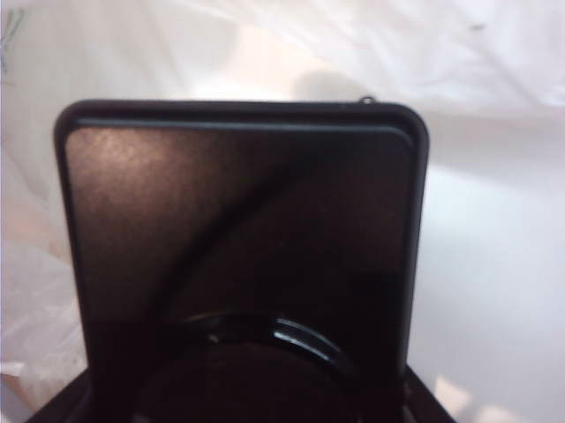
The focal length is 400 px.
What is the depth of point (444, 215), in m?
0.15
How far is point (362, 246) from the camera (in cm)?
7.9
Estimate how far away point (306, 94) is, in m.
0.17
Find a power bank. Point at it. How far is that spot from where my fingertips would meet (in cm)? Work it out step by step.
Where the fingertips would meet: pixel (250, 366), depth ≈ 9.6 cm
Power bank: pixel (237, 228), depth ≈ 8.0 cm
Forward = object depth − fingertip depth = 8.0 − 9.6 = -1.6 cm
Right of the fingertips ≈ -0.1 cm
Down from the fingertips ≈ -3.3 cm
Straight-line distance = √(forward² + right² + down²) = √((-1.6)² + (-0.1)² + (-3.3)²) = 3.7 cm
